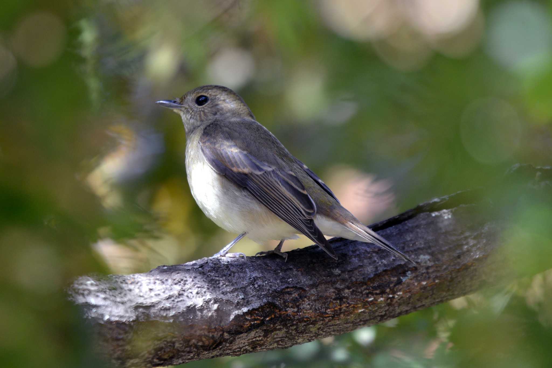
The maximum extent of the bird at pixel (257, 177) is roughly 12 centimetres.
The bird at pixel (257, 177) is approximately 5 centimetres in width.
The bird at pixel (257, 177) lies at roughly 27 centimetres from the camera.
